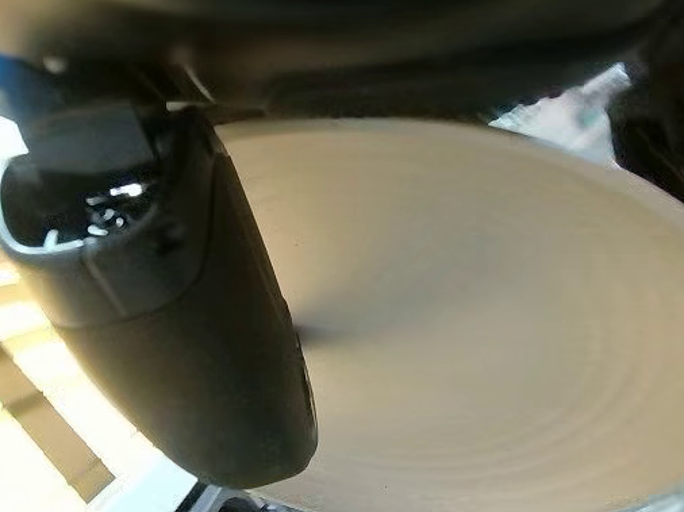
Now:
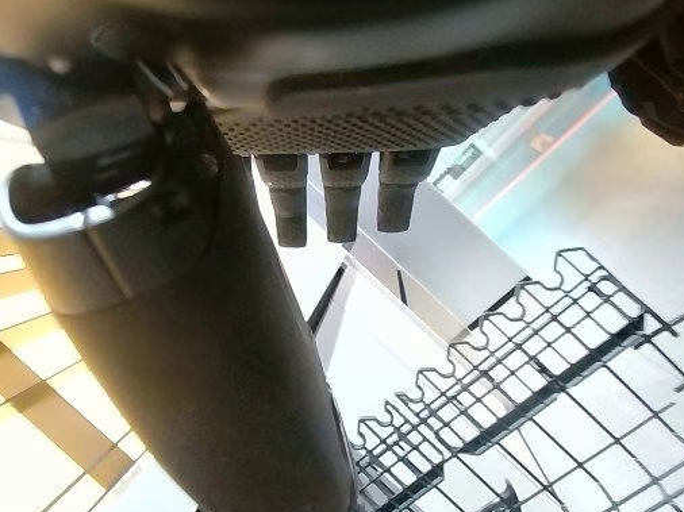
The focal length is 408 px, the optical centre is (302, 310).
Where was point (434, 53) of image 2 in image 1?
on the gripper
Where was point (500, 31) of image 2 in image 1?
on the gripper
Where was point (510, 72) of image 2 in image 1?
on the gripper
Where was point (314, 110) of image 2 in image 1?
on the gripper
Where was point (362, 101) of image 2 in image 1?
on the gripper
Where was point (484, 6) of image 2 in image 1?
on the gripper
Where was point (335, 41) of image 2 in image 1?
on the gripper
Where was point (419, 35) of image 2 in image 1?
on the gripper
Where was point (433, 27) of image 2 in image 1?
on the gripper
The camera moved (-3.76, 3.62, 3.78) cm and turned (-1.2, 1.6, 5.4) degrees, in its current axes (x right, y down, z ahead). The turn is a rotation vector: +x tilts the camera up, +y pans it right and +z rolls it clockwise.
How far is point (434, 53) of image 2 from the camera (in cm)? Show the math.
In image 1: it moves with the camera, so can't triangulate
Estimated depth ~ 5.0 cm
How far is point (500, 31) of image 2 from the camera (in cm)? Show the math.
In image 1: it moves with the camera, so can't triangulate
Estimated depth ~ 4.8 cm
